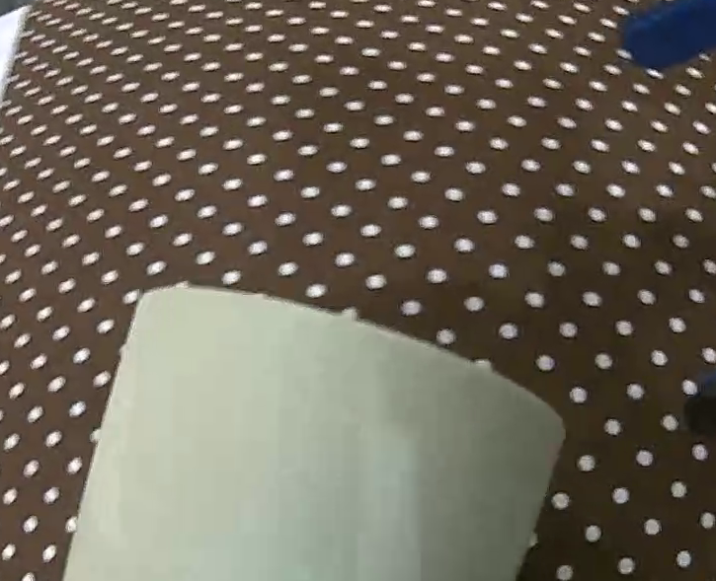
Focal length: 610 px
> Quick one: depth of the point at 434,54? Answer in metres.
0.205 metres
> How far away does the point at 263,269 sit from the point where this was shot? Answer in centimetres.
17.4 centimetres
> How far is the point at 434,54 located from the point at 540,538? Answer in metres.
0.160 metres
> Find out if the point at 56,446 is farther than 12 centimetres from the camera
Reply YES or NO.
YES
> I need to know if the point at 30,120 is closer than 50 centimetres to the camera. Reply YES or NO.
YES
